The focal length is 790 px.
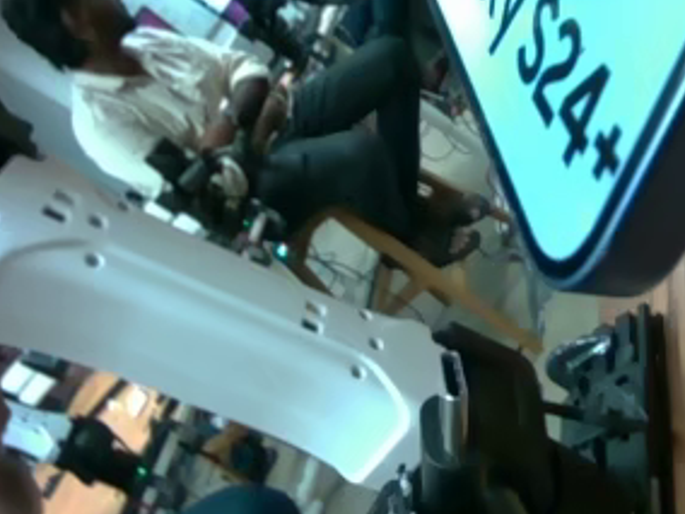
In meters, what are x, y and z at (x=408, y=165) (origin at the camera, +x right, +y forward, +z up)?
(0.180, 2.044, 0.240)

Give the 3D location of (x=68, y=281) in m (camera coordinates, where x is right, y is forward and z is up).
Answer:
(-0.097, 0.304, -0.008)

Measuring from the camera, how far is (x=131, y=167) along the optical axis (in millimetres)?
2063

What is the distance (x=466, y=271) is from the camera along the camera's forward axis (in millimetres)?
2367

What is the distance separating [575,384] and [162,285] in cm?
31.6

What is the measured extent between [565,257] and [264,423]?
0.29 m

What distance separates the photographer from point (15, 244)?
29.5cm

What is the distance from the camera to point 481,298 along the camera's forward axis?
2.19 m

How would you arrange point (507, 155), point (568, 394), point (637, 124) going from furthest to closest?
point (568, 394) → point (507, 155) → point (637, 124)

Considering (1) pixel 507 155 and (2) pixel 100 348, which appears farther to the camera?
(2) pixel 100 348

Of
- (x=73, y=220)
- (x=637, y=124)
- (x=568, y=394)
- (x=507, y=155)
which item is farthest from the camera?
(x=568, y=394)

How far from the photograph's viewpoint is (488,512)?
0.08m

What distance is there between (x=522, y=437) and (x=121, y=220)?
18.9 centimetres

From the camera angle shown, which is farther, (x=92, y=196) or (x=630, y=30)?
(x=92, y=196)

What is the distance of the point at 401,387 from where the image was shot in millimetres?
325

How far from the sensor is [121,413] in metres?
1.77

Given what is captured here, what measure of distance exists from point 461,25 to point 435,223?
2077mm

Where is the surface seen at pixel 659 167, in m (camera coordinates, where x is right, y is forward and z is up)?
(0.022, 0.050, 0.006)

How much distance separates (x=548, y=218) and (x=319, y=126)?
2.09 m

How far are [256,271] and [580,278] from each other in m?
0.29

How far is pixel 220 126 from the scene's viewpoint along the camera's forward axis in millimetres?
2075

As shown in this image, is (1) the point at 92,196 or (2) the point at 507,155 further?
(1) the point at 92,196

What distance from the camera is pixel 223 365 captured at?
0.33m
